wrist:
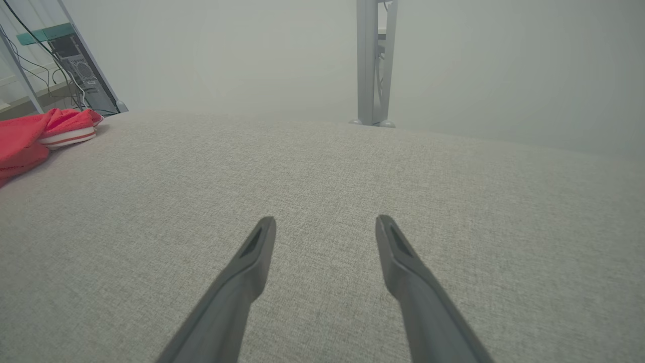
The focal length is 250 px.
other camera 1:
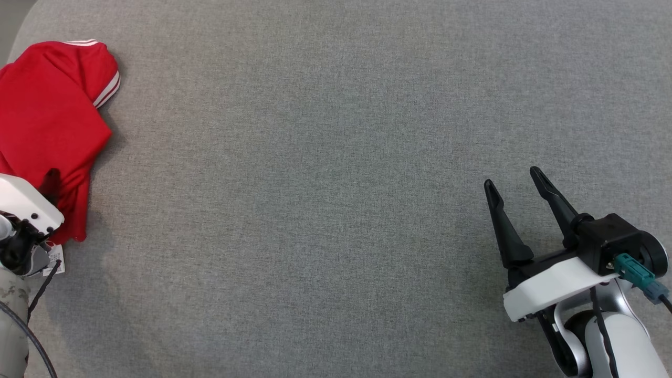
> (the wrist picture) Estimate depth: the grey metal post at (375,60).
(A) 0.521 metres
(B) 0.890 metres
A
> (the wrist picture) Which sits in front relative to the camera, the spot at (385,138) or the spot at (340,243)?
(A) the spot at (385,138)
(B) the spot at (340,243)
B
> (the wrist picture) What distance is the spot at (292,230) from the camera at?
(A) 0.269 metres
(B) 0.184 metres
B
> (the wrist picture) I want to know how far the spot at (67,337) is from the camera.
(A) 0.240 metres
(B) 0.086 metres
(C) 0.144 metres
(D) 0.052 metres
C
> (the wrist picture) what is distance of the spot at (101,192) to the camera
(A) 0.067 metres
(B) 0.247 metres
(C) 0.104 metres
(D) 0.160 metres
B
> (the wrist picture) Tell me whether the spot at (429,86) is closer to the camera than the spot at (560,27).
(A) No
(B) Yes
A
